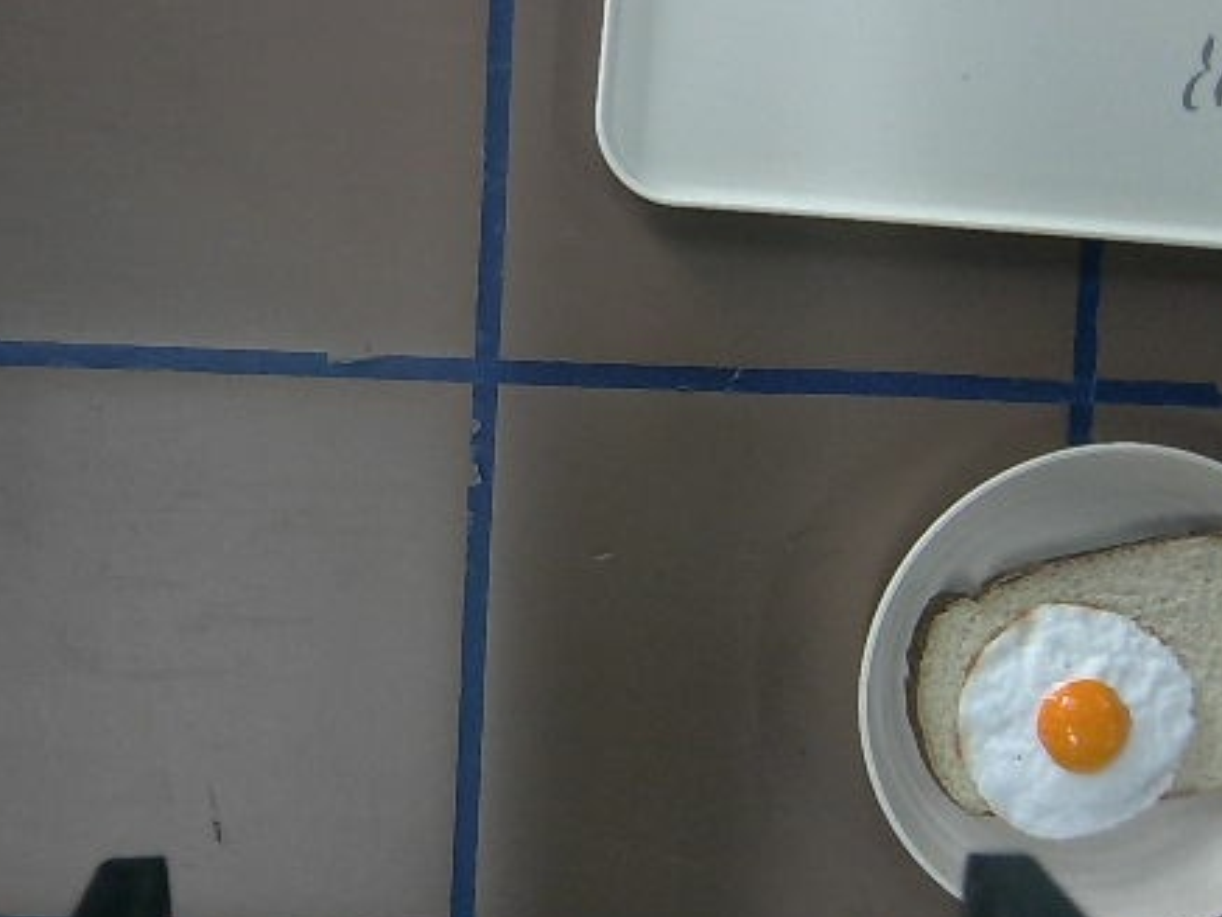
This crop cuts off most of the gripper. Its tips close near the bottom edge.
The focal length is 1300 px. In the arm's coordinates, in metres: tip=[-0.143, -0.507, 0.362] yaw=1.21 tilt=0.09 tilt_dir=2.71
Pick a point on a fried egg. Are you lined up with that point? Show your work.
Fried egg: pixel (1077, 700)
Going straight down, the gripper lands at: (488, 545)
Error right in the picture ≈ 0.225 m
Error up in the picture ≈ -0.061 m
Picture right, in the arm's axes = (cos(yaw), sin(yaw)) = (cos(1.21), sin(1.21)) = (0.353, 0.936)
Picture up, in the arm's axes = (-sin(yaw), cos(yaw)) = (-0.936, 0.353)
Move = error right × picture right + error up × picture up = 0.225 × (0.353, 0.936) + (-0.061) × (-0.936, 0.353) = (0.137, 0.189) m
Target = tip + move = (-0.143, -0.507) + (0.137, 0.189) = (-0.006, -0.318) m
Distance to move = √(0.137² + 0.189²) = 0.233 m
Lined up (within 0.02 m)? 0.233 ≥ 0.02, so no
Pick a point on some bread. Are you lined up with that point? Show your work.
Bread: pixel (1178, 585)
Going straight down, the gripper lands at: (488, 545)
Error right in the picture ≈ 0.269 m
Error up in the picture ≈ -0.019 m
Picture right, in the arm's axes = (cos(yaw), sin(yaw)) = (cos(1.21), sin(1.21)) = (0.353, 0.936)
Picture up, in the arm's axes = (-sin(yaw), cos(yaw)) = (-0.936, 0.353)
Move = error right × picture right + error up × picture up = 0.269 × (0.353, 0.936) + (-0.019) × (-0.936, 0.353) = (0.113, 0.245) m
Target = tip + move = (-0.143, -0.507) + (0.113, 0.245) = (-0.030, -0.262) m
Distance to move = √(0.113² + 0.245²) = 0.270 m
Lined up (within 0.02 m)? 0.270 ≥ 0.02, so no
